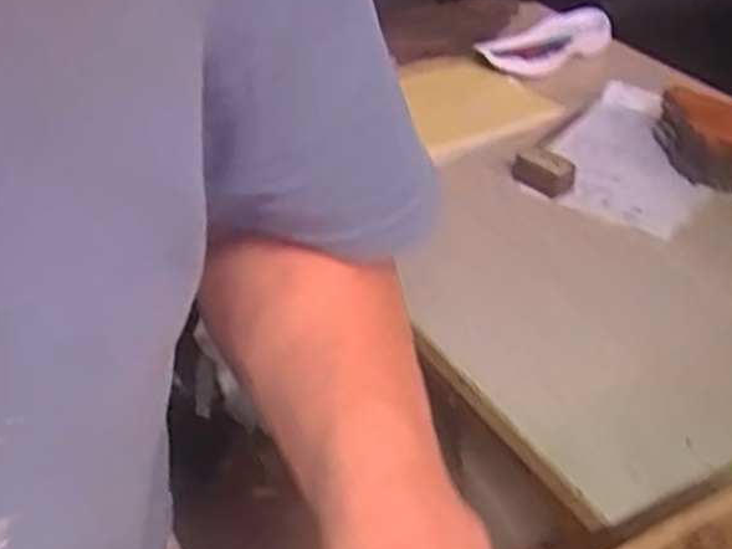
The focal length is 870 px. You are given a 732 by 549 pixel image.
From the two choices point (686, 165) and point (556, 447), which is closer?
point (556, 447)

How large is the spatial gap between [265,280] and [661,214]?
2.350 feet

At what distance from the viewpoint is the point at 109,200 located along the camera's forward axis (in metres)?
0.23

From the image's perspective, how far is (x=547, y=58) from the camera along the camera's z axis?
1317 mm

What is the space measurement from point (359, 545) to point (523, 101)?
1.03m

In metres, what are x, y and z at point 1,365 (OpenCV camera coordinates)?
(-0.089, 0.022, 0.219)

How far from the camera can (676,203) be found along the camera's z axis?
98.1 centimetres

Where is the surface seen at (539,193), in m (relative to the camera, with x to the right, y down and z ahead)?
(0.202, -0.094, 0.991)

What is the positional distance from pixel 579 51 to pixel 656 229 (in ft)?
1.73

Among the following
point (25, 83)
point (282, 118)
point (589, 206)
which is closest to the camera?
point (25, 83)

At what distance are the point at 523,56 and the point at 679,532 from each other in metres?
1.04

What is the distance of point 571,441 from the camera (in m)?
0.69

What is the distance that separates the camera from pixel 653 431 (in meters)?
0.69

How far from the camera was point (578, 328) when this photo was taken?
0.79m

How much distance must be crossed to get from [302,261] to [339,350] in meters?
0.05

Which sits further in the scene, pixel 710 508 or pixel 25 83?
pixel 710 508

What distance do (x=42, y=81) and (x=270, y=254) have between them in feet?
0.51

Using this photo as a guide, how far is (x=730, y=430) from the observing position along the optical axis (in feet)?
2.24

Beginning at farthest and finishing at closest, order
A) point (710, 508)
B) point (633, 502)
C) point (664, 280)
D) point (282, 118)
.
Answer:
1. point (664, 280)
2. point (633, 502)
3. point (710, 508)
4. point (282, 118)

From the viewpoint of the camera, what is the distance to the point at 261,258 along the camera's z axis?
0.35 m

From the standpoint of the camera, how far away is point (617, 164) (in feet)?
3.42

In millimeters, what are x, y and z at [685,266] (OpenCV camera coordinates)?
(335, -8, 886)
